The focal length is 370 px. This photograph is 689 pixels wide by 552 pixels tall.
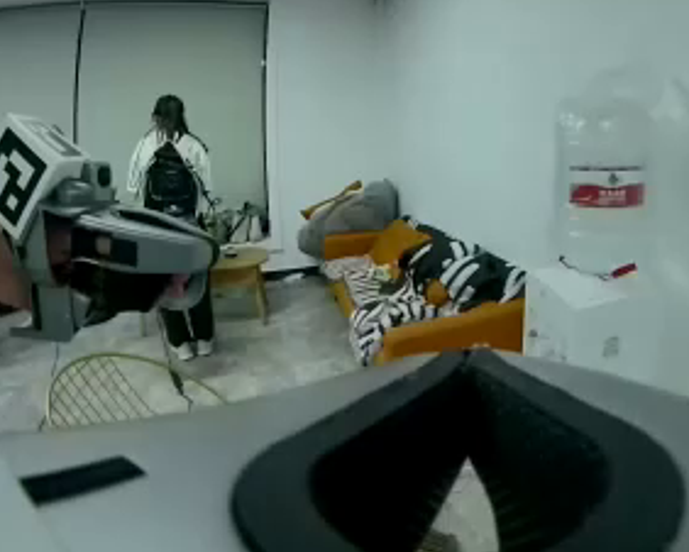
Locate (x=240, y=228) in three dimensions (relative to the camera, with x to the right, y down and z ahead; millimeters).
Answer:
(-987, -423, 3600)

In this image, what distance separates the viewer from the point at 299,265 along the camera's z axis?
365.2 cm

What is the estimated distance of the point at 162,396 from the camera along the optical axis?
2.071 m

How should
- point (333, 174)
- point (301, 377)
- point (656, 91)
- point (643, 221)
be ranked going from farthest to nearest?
point (333, 174)
point (301, 377)
point (643, 221)
point (656, 91)

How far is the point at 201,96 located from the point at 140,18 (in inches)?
40.66

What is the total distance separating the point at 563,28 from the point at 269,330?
2536mm

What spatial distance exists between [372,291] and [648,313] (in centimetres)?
158.5

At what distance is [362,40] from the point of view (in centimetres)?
305.8

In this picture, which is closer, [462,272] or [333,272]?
[462,272]

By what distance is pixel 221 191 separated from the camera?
3620mm

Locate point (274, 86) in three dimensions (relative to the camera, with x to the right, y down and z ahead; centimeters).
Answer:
(-71.5, -167.2, 316.6)

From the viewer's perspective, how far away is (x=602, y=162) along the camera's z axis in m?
0.692

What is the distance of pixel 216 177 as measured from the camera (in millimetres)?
3571

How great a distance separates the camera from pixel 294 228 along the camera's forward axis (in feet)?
11.671

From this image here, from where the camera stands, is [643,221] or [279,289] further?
[279,289]

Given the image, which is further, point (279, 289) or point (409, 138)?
point (279, 289)

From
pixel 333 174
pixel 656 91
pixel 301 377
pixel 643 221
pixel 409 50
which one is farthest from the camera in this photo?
pixel 333 174

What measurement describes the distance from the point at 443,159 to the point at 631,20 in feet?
4.963

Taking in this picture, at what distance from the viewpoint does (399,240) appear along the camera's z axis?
265.3 cm

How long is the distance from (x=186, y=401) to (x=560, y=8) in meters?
2.547

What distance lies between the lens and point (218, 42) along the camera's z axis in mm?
3179

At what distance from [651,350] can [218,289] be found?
3.143m

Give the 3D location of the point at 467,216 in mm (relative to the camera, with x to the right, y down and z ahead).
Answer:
(690, -326, 1999)
